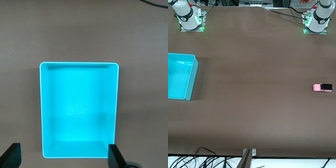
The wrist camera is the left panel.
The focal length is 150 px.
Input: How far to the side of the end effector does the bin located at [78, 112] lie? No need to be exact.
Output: Right by 0.03 meters.
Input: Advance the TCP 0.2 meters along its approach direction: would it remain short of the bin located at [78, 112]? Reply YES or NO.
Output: YES.
